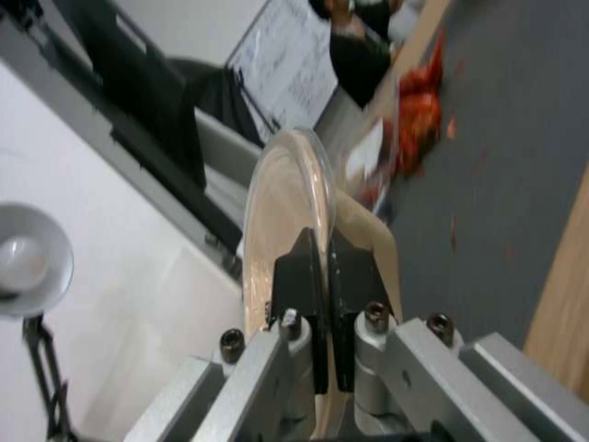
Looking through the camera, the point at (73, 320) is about 0.639 m away.
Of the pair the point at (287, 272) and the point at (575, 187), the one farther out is the point at (575, 187).
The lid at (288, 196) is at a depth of 0.195 m.
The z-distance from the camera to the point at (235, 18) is 2.720 m.
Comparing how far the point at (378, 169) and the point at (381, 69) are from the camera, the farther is the point at (381, 69).
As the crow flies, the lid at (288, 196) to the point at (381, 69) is 1.891 m.
